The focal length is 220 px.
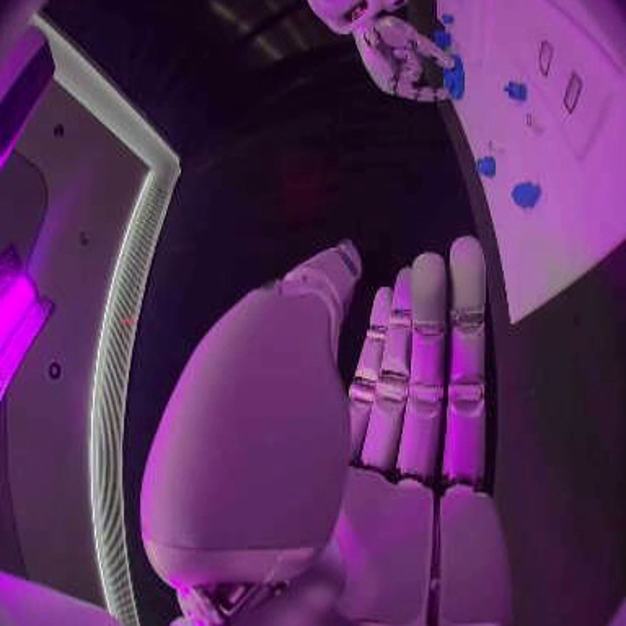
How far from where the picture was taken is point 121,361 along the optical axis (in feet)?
3.601

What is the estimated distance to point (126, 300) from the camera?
3.792 feet

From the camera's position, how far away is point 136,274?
4.019 ft

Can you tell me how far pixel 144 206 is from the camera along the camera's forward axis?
1.273 m

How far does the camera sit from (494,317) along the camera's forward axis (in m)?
0.243

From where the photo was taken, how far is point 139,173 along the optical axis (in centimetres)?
122.2
